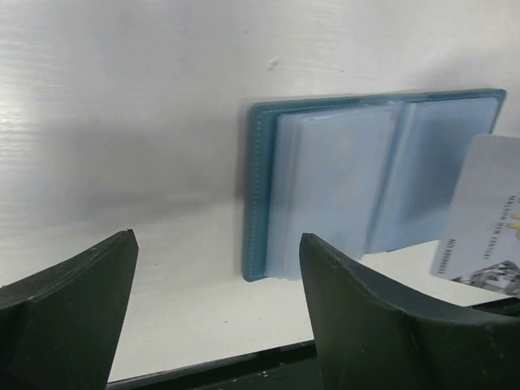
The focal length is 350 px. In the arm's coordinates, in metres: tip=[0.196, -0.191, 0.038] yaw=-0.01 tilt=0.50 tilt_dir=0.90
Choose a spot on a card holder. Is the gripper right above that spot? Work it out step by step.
Card holder: pixel (357, 158)
Spot straight below the gripper: (200, 202)
Gap right in the picture ≈ 0.078 m
Gap up in the picture ≈ 0.020 m
Picture right, in the arm's axes = (cos(yaw), sin(yaw)) = (cos(-0.01), sin(-0.01)) = (1.000, -0.010)
Picture up, in the arm's axes = (-sin(yaw), cos(yaw)) = (0.010, 1.000)
Move = gap right · picture right + gap up · picture up = 0.078 · (1.000, -0.010) + 0.020 · (0.010, 1.000) = (0.078, 0.019) m
New position = tip + move = (0.196, -0.191) + (0.078, 0.019) = (0.274, -0.172) m
Length of the move = √(0.078² + 0.019²) = 0.080 m
Lined up (within 0.02 m)? 0.080 ≥ 0.02, so no
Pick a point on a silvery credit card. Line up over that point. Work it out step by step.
Silvery credit card: pixel (504, 248)
Spot straight below the gripper: (200, 202)
Gap right in the picture ≈ 0.133 m
Gap up in the picture ≈ -0.016 m
Picture right, in the arm's axes = (cos(yaw), sin(yaw)) = (cos(-0.01), sin(-0.01)) = (1.000, -0.010)
Picture up, in the arm's axes = (-sin(yaw), cos(yaw)) = (0.010, 1.000)
Move = gap right · picture right + gap up · picture up = 0.133 · (1.000, -0.010) + (-0.016) · (0.010, 1.000) = (0.133, -0.017) m
New position = tip + move = (0.196, -0.191) + (0.133, -0.017) = (0.329, -0.208) m
Length of the move = √(0.133² + (-0.017)²) = 0.134 m
Already lined up (within 0.02 m)? 0.134 ≥ 0.02, so no
